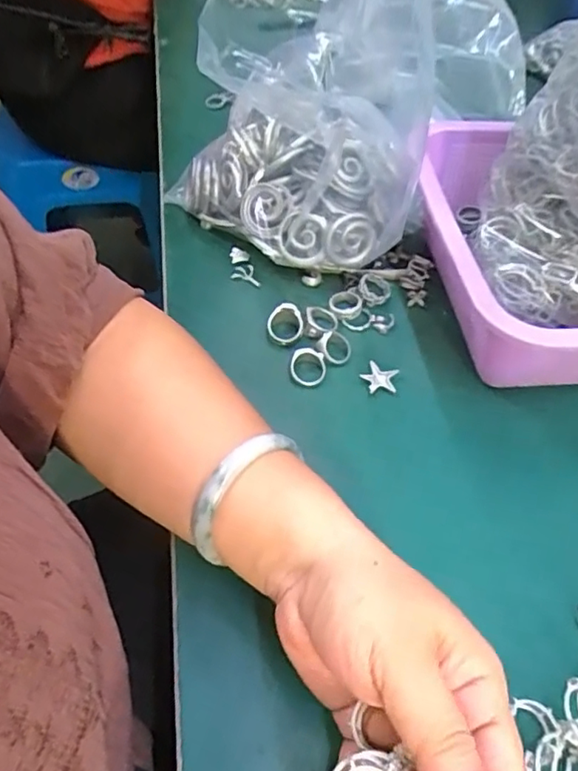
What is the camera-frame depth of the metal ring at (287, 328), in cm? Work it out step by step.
Edges: (285, 302), (285, 347)
Physical size across the line of sight ≈ 3.0 cm
Size in pixels = 347 - 302 = 45 px
Focal length ≈ 580 px
Distance = focal length × physical size / size in pixels = 580 × 3.0 / 45 = 38.7 cm
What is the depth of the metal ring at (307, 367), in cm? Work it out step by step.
Edges: (307, 347), (307, 388)
Physical size across the line of sight ≈ 2.7 cm
Size in pixels = 388 - 347 = 41 px
Distance = focal length × physical size / size in pixels = 580 × 2.7 / 41 = 38.2 cm
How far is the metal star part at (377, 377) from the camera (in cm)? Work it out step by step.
Edges: (359, 375), (397, 375)
Physical size across the line of sight ≈ 2.4 cm
Size in pixels = 397 - 359 = 38 px
Distance = focal length × physical size / size in pixels = 580 × 2.4 / 38 = 36.6 cm
